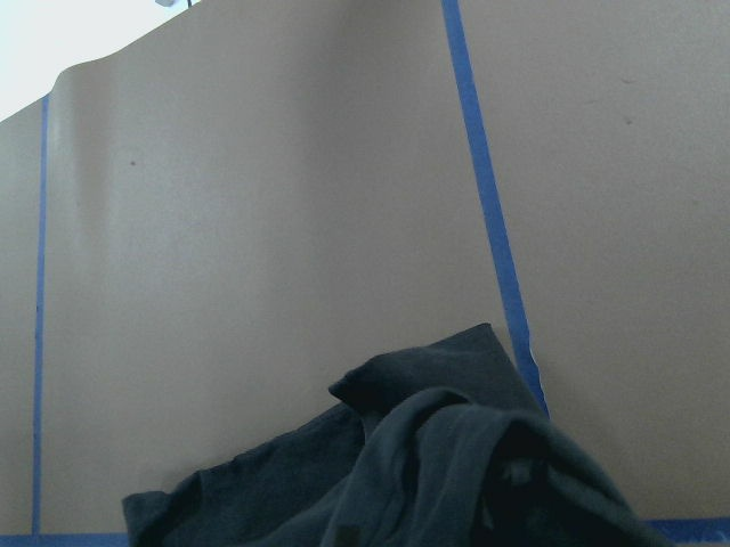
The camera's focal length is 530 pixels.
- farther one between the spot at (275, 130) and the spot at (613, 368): the spot at (275, 130)
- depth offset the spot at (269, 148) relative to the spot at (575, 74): 3.6 in
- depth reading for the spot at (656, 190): 9.8 in
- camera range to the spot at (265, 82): 15.0 in
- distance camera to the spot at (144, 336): 15.5 in
